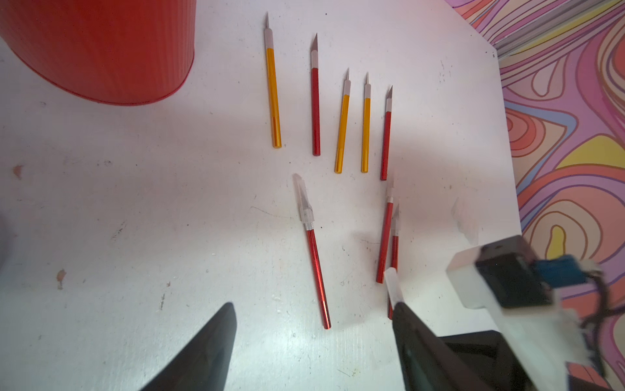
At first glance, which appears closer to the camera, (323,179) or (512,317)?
(512,317)

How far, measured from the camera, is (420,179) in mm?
335

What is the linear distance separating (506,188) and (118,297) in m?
0.688

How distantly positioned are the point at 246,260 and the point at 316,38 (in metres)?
0.239

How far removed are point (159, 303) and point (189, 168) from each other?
93 mm

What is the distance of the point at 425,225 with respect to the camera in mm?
327

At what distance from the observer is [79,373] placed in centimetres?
12.9

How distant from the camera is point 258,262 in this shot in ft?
0.627

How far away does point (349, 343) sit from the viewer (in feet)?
0.757

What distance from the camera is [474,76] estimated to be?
49.5 cm

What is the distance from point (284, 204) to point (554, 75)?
0.769 meters

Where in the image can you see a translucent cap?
[392, 285]

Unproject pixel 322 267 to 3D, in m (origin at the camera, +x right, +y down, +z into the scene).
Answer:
(0.009, 0.072, 0.225)

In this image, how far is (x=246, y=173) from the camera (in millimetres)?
195

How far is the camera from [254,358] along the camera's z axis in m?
0.180

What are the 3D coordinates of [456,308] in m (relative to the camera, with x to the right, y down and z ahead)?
(0.226, 0.171, 0.345)

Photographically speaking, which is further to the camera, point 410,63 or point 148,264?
point 410,63

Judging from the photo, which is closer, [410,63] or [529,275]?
[529,275]
